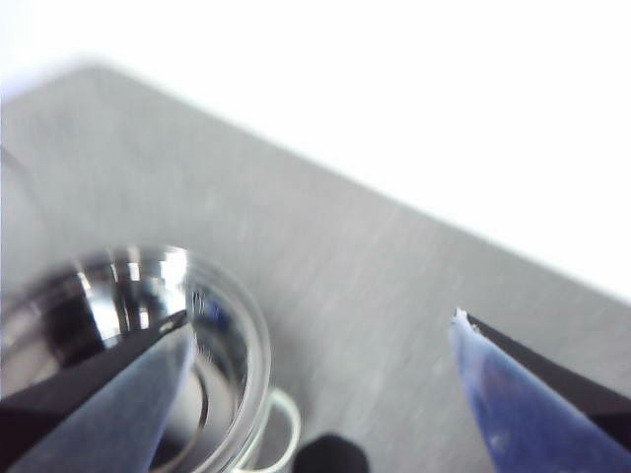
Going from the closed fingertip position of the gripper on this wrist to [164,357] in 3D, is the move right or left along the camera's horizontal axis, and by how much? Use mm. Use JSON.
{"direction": "left", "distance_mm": 38}

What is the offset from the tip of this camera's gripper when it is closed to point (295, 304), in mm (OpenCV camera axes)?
(-37, 66, 447)

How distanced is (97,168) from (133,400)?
2.195 feet

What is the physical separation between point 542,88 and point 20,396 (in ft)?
2.040

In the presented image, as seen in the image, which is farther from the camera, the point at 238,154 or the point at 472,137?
the point at 238,154

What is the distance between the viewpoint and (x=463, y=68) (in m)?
0.590

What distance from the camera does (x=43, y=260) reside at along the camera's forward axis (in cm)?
55.4

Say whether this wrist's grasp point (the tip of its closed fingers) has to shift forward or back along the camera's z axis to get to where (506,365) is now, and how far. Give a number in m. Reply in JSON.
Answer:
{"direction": "back", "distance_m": 0.033}

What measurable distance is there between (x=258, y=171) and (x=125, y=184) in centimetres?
20.3

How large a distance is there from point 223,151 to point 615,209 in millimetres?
600

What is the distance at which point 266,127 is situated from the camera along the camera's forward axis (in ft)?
2.660

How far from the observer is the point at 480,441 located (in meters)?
0.502

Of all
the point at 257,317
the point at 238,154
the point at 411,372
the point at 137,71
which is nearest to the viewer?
the point at 257,317

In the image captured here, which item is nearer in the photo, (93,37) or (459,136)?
(459,136)

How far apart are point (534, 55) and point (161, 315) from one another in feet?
1.705

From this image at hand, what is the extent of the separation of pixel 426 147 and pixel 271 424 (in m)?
0.455

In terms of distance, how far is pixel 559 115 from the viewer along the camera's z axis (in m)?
0.573

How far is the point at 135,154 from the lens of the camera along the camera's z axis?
2.332ft

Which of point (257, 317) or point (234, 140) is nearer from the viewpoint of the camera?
point (257, 317)

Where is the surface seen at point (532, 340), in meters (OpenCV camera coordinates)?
(0.288, 0.145, 0.614)

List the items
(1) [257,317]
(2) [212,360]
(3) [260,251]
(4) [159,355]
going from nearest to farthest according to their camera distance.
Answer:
(4) [159,355]
(1) [257,317]
(2) [212,360]
(3) [260,251]

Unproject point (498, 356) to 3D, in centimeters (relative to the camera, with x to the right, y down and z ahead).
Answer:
(4.1, 2.8, 10.4)

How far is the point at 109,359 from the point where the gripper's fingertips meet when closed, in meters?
0.060

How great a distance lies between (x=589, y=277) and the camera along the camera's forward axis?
71.0cm

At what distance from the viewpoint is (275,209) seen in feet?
2.266

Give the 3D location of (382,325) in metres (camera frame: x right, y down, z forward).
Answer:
(0.077, 0.119, 0.584)

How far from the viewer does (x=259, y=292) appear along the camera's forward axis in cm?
58.5
